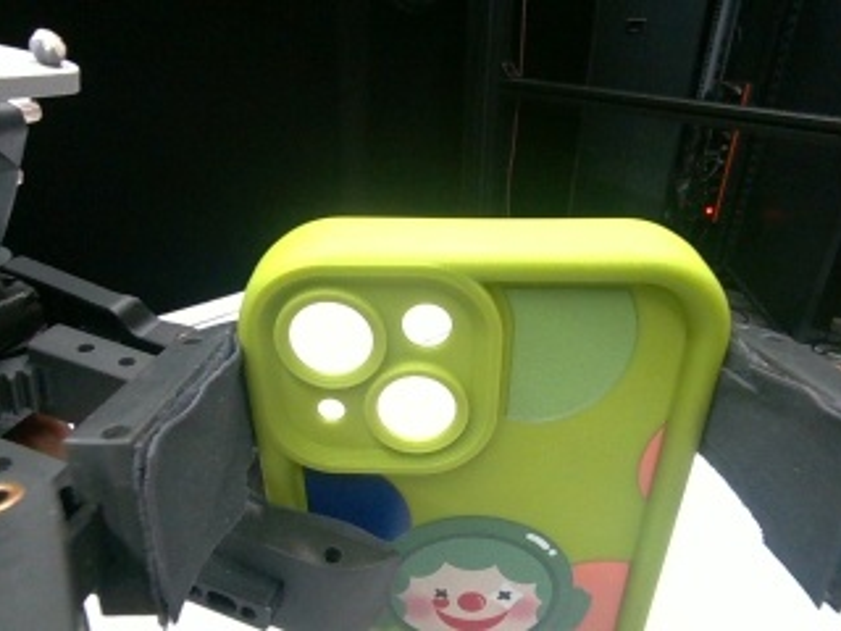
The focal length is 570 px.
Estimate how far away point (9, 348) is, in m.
0.130
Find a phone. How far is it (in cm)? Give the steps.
Position in the image: (484, 353)
Edges: (256, 424), (700, 424)
Span in pixels = 700 - 256 = 444 px
Real span ≈ 6.9 cm
Depth = focal length * real span / span in pixels = 570 * 6.9 / 444 = 8.9 cm
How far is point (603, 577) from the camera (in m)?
0.101
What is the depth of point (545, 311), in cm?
8.2
